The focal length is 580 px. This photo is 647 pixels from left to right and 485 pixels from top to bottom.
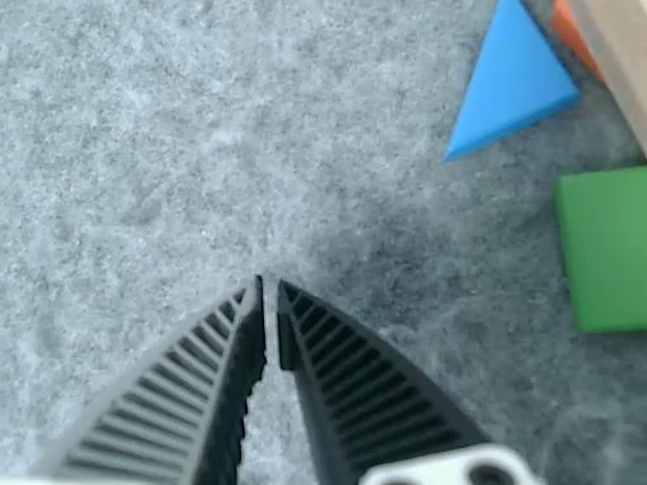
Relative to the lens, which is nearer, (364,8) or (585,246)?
(585,246)

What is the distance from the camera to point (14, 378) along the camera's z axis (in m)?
0.159

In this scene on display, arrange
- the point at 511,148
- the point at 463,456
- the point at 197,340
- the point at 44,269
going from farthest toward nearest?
the point at 44,269
the point at 511,148
the point at 197,340
the point at 463,456

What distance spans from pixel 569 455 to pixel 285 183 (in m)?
0.088

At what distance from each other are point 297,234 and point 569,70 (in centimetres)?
7.3

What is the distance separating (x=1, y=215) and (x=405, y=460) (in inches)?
5.41

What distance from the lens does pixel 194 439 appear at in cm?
8.5

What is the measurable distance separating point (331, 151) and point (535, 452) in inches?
3.22

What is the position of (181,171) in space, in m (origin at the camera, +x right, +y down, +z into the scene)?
(-0.038, -0.019, 0.152)

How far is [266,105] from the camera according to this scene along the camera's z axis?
0.148 meters

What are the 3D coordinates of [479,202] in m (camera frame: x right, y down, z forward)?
(0.036, -0.009, 0.135)

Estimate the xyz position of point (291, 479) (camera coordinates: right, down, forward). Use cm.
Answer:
(-0.7, 5.5, 13.7)

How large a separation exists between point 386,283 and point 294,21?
0.235 ft

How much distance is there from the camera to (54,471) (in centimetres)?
7.9

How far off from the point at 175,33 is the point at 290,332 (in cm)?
9.2

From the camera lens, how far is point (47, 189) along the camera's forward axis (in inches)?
6.38

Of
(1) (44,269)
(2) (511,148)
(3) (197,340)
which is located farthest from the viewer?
(1) (44,269)

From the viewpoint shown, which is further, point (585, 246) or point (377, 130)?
point (377, 130)

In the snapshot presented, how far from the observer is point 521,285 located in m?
0.131

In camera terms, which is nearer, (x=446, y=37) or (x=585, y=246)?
(x=585, y=246)

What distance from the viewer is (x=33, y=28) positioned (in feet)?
0.548

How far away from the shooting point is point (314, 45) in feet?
0.482

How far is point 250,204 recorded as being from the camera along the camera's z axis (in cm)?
14.7
